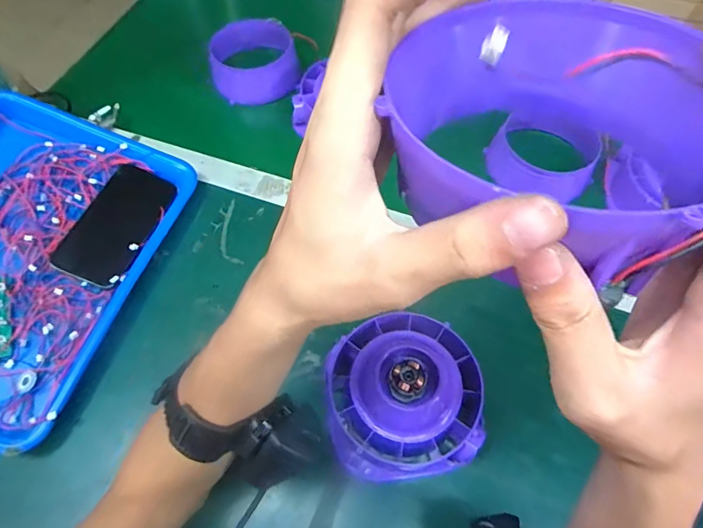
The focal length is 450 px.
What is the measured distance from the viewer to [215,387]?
233mm

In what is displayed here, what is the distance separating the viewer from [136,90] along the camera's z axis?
31.05 inches

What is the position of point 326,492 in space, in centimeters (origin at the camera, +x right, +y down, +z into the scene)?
(-2.1, 19.5, 38.4)

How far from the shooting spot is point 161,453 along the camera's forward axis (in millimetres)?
308

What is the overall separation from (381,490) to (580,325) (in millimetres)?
309

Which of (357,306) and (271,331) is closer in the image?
(357,306)

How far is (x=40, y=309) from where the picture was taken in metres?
0.446

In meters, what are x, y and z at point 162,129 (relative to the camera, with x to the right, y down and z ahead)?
(-0.353, -0.251, 0.839)

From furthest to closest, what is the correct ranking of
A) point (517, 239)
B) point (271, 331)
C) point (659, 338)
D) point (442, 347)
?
point (442, 347) → point (271, 331) → point (659, 338) → point (517, 239)

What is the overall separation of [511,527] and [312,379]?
0.216 metres

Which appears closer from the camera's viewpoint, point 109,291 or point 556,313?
point 556,313

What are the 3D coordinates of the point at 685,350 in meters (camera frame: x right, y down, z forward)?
(0.105, 0.027, 0.142)

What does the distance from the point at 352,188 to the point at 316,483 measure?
1.041 ft

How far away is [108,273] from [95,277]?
12mm

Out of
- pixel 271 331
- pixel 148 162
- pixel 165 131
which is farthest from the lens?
pixel 165 131

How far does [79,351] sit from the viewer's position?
432 millimetres

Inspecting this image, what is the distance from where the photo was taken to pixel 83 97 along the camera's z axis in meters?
0.720

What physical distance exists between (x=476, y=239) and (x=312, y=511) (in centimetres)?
33.8

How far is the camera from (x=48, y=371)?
430 millimetres

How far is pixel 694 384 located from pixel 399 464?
0.295 m

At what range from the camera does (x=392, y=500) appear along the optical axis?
1.263 ft

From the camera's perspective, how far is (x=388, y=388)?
0.373 meters

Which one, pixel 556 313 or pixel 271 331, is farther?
pixel 271 331
